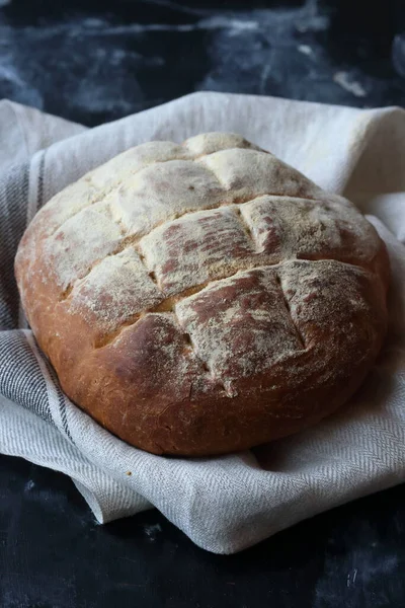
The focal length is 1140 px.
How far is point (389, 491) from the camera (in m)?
0.708
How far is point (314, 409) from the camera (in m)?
0.689
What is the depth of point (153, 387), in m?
0.673
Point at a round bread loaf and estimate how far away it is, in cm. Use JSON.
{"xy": [204, 294], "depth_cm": 69.1}
